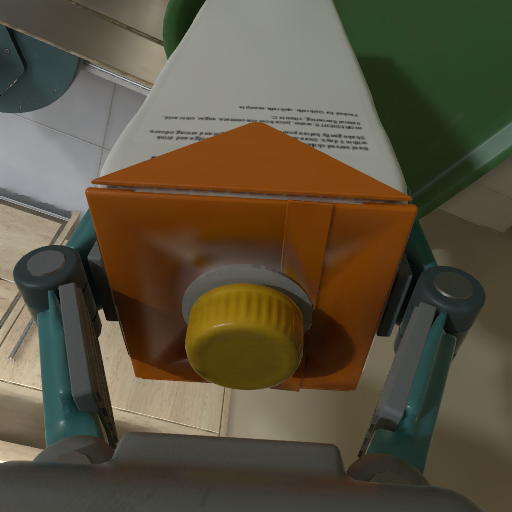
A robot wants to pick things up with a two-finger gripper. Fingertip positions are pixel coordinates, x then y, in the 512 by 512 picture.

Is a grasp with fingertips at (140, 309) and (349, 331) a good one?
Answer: No

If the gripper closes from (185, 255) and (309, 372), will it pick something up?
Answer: No

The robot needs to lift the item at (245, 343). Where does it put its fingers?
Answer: [[246, 209], [252, 392]]

